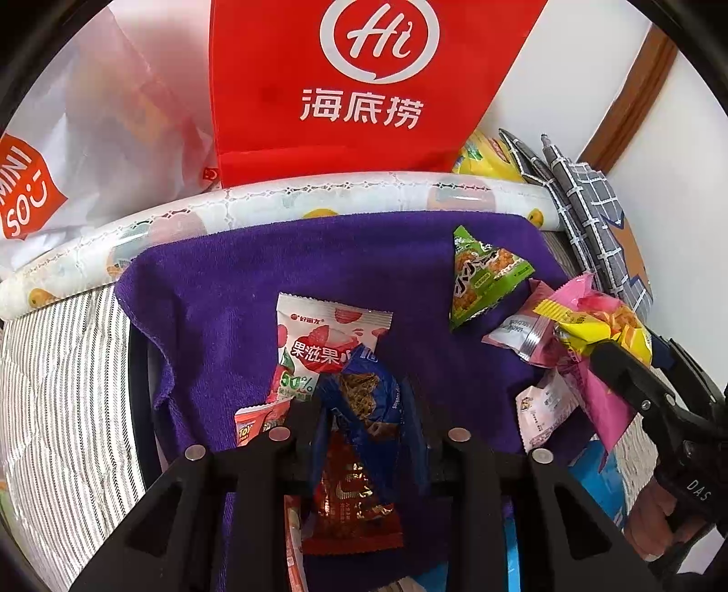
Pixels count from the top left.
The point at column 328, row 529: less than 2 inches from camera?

no

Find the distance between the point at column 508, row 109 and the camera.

12.3 inches

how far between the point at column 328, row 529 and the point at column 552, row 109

23.8 inches

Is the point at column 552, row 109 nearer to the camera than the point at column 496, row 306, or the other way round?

the point at column 496, row 306

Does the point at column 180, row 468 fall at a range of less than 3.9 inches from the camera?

yes

